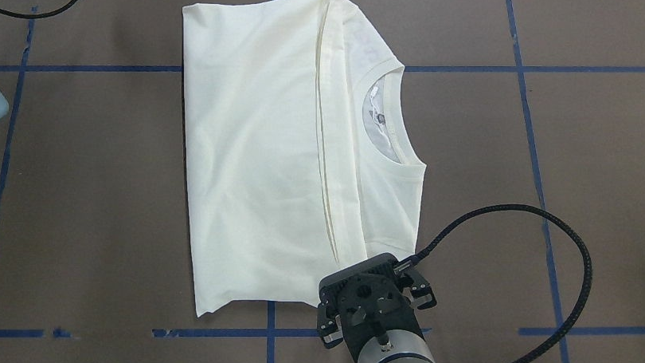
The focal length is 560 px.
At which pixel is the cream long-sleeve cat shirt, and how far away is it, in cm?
(305, 175), 82.6 cm
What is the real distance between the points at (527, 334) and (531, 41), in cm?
46.5
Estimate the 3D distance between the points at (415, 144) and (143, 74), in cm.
44.2
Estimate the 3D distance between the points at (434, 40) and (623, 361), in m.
0.537
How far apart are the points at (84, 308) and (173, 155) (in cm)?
24.6
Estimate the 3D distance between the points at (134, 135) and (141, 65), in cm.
12.0
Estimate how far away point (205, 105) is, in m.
0.864
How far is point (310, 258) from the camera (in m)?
0.771
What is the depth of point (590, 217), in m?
0.820
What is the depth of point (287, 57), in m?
0.895
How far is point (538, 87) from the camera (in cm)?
89.2
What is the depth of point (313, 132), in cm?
85.5
